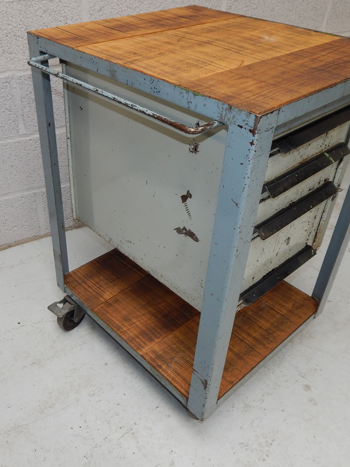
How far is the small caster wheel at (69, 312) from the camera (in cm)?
130.6
